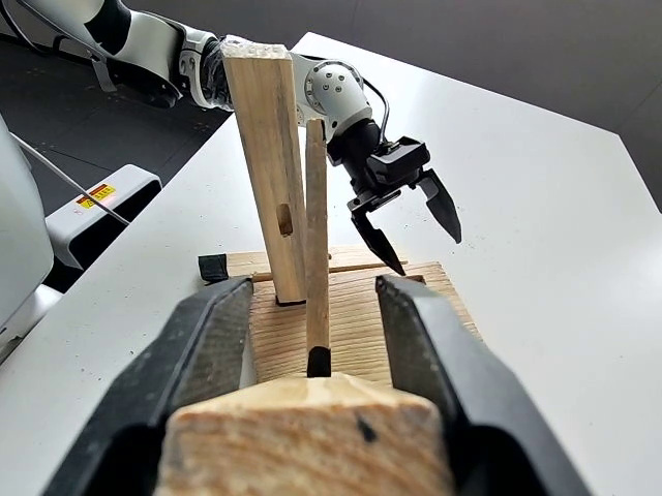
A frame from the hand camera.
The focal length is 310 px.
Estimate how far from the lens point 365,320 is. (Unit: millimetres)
327 mm.
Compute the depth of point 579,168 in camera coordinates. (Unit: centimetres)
59.1 cm.
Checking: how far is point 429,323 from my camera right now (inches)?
2.7 in.
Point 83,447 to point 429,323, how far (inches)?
2.6 in.
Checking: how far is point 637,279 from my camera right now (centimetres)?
44.1 cm.
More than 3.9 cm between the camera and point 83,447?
Yep.
